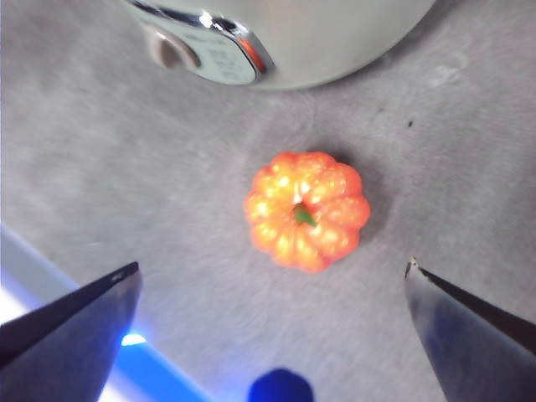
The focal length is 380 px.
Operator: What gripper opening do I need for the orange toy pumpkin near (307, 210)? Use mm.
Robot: 79 mm
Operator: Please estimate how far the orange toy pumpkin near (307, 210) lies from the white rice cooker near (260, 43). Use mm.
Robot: 106 mm
